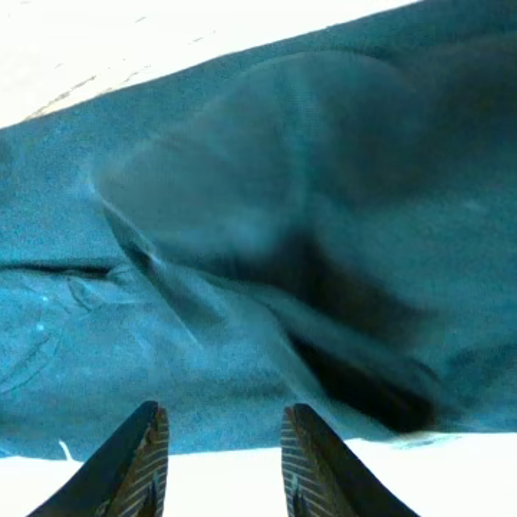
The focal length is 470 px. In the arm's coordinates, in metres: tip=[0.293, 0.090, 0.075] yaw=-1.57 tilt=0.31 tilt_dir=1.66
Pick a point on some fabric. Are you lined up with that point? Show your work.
Fabric: at (349, 223)
Spot straight below the gripper: (288, 271)
Offset right in the picture ~ 0.018 m
Offset up in the picture ~ 0.019 m
Picture right, in the arm's axes = (cos(yaw), sin(yaw)) = (cos(-1.57), sin(-1.57)) = (0.001, -1.000)
Picture up, in the arm's axes = (-sin(yaw), cos(yaw)) = (1.000, 0.001)
Move = offset right * picture right + offset up * picture up = 0.018 * (0.001, -1.000) + 0.019 * (1.000, 0.001) = (0.019, -0.018) m
Goal = tip + move = (0.293, 0.090) + (0.019, -0.018) = (0.312, 0.072) m
Length of the move = sqrt(0.019**2 + (-0.018)**2) = 0.026 m
Lined up (within 0.02 m)? 0.026 >= 0.02, so no
